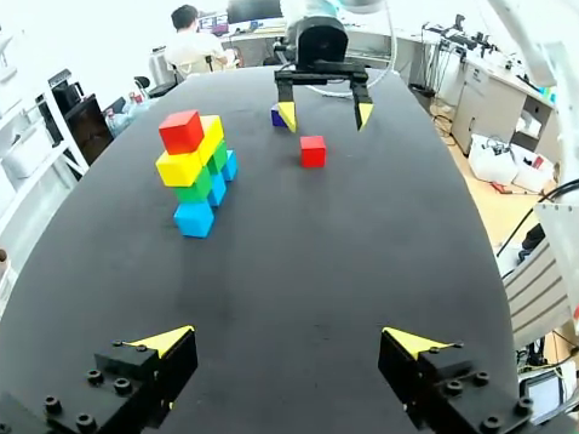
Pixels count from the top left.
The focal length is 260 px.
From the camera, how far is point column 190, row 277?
Approximately 23.1 cm.

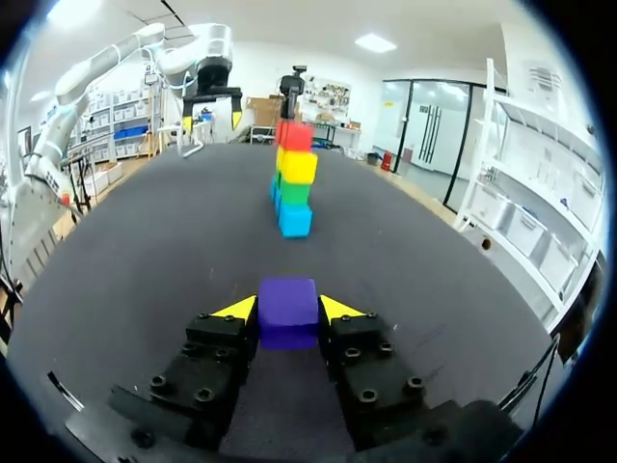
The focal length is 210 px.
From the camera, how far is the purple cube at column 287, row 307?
Approximately 9.9 cm.

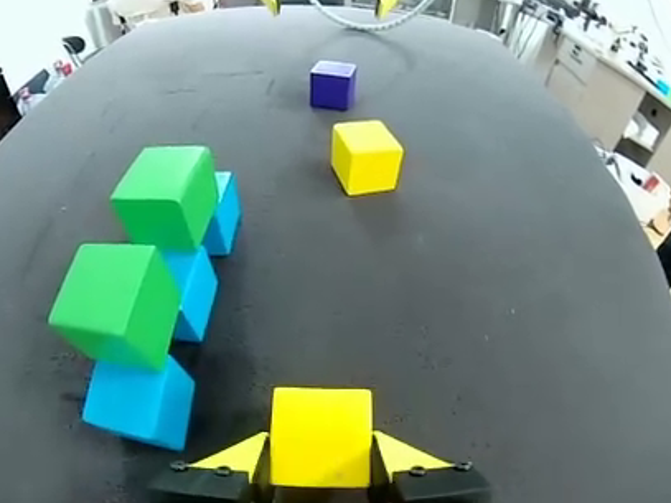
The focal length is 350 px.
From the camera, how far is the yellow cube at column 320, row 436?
Approximately 9.3 cm.

